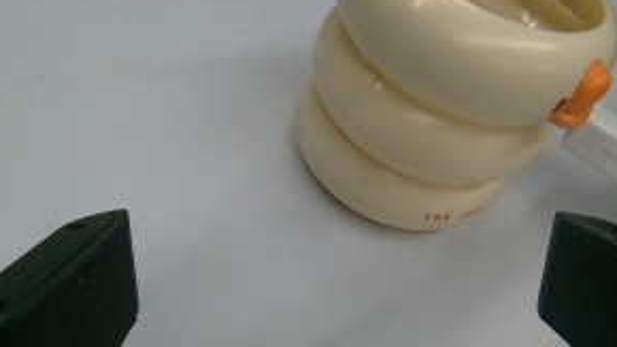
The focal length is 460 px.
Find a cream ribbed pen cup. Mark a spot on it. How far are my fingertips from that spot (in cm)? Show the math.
Where the fingertips would meet: pixel (349, 236), depth ≈ 11.2 cm
Cream ribbed pen cup: pixel (460, 56), depth ≈ 13.6 cm
Forward = object depth - fingertip depth = 13.6 - 11.2 = 2.4 cm
Right of the fingertips ≈ 3.5 cm
Down from the fingertips ≈ -5.3 cm
Straight-line distance = √(forward² + right² + down²) = √(2.4² + 3.5² + (-5.3)²) = 6.8 cm
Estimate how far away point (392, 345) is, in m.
0.178
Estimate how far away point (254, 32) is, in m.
0.263
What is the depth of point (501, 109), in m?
0.144
